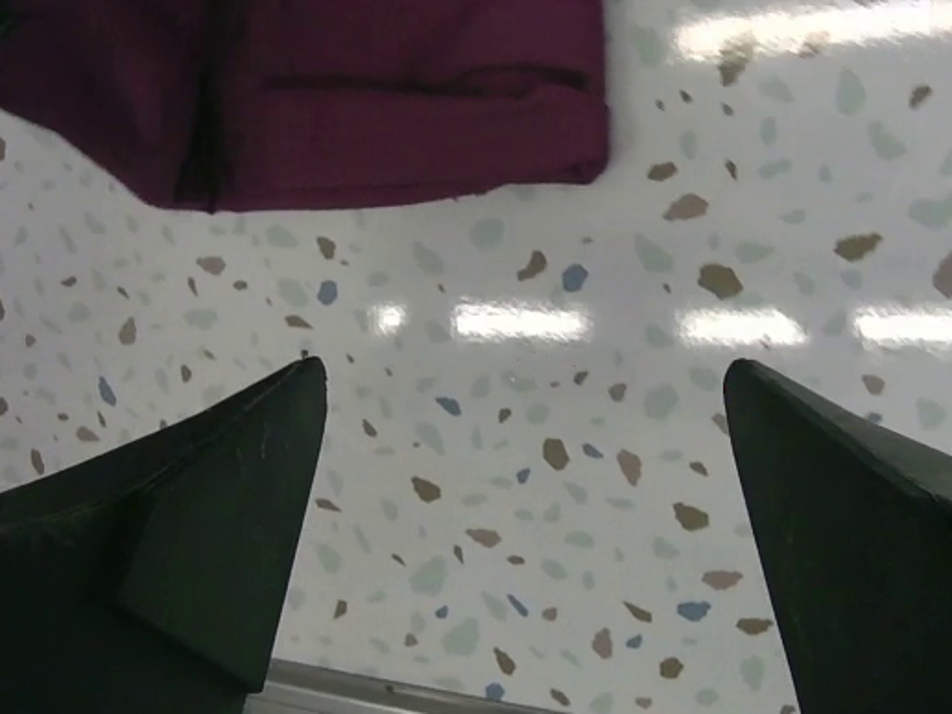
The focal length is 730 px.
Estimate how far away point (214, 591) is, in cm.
9.7
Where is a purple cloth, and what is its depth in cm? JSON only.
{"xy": [355, 11], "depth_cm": 34.6}
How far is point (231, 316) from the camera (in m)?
0.435
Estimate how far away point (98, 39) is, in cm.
30.2
